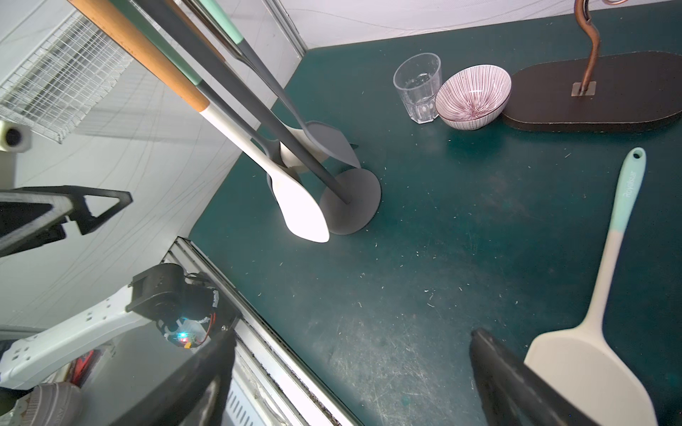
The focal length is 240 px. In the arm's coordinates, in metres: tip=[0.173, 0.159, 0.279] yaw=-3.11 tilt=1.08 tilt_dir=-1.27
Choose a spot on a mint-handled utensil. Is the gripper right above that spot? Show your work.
Mint-handled utensil: at (572, 357)
Where the gripper would land: (445, 360)
Gap right in the picture ≈ 0.122 m
Gap up in the picture ≈ 0.001 m
Picture right, in the arm's axes = (cos(yaw), sin(yaw)) = (cos(-3.11), sin(-3.11)) = (-1.000, -0.032)
Picture up, in the arm's axes = (-sin(yaw), cos(yaw)) = (0.032, -1.000)
Move = gap right * picture right + gap up * picture up = 0.122 * (-1.000, -0.032) + 0.001 * (0.032, -1.000) = (-0.122, -0.005) m
Goal = tip + move = (0.173, 0.159) + (-0.122, -0.005) = (0.051, 0.154) m
Length of the move = sqrt((-0.122)^2 + (-0.005)^2) = 0.122 m
Lined up (within 0.02 m)? 0.122 >= 0.02, so no
